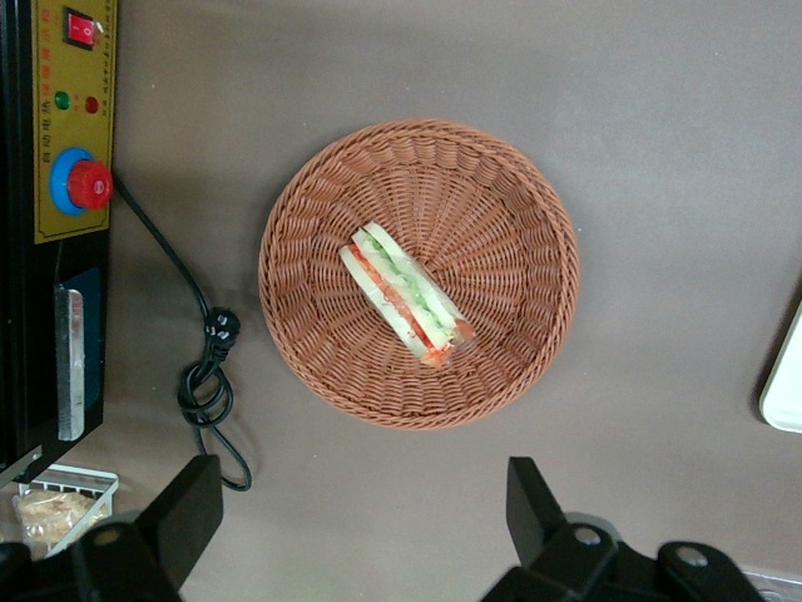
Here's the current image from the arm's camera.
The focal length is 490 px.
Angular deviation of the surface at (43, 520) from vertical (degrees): 86 deg
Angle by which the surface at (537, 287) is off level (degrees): 63 deg
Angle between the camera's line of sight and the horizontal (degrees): 73 deg
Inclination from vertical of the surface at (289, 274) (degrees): 31 deg
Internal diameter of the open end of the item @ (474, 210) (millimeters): 273 millimeters
